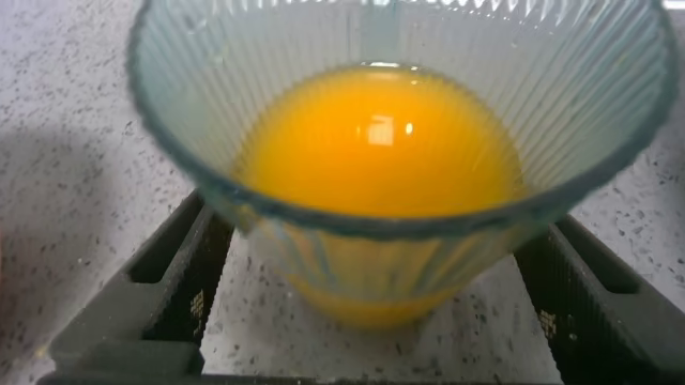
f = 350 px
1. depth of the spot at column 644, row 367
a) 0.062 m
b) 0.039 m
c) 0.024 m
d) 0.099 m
a
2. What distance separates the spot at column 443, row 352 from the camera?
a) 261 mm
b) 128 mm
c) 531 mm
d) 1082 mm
b
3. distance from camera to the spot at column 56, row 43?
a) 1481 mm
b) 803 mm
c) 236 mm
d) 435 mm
c
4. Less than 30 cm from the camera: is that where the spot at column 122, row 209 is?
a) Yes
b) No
a
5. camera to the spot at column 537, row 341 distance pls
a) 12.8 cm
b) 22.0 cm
a
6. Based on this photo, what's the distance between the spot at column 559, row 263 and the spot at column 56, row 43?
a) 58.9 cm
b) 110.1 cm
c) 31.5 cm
c
